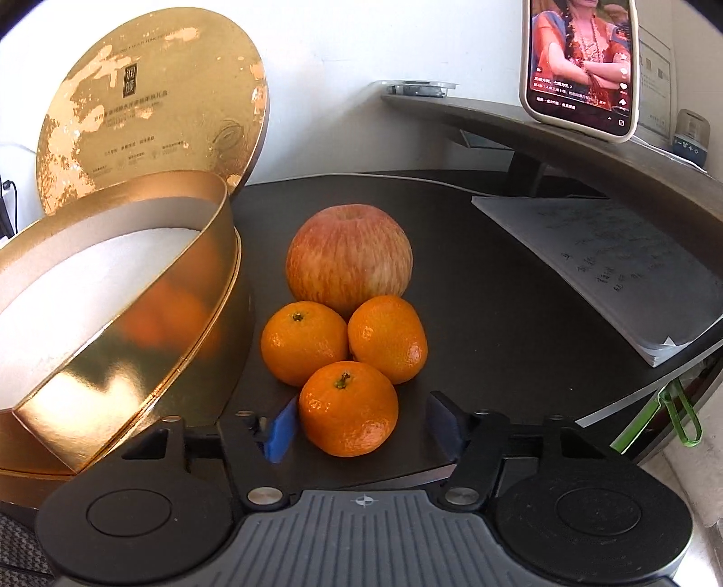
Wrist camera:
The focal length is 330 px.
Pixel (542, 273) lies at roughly 27.2 centimeters from the camera.
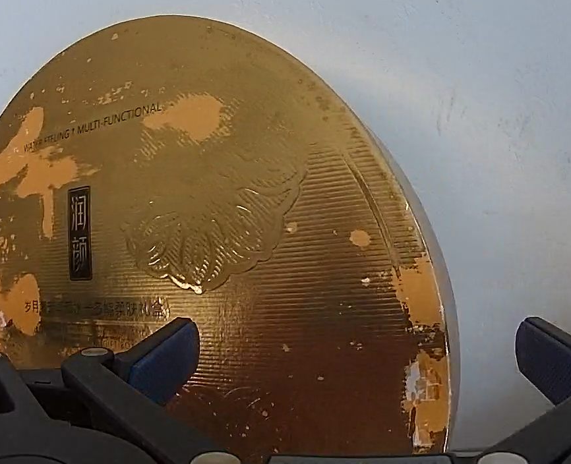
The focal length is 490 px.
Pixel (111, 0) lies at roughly 31.7 centimeters from the camera.
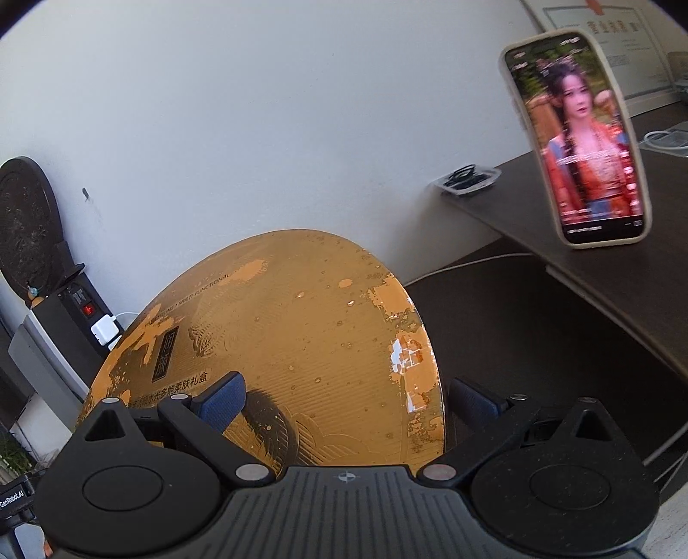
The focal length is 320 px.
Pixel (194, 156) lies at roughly 48.2 centimeters from the camera.
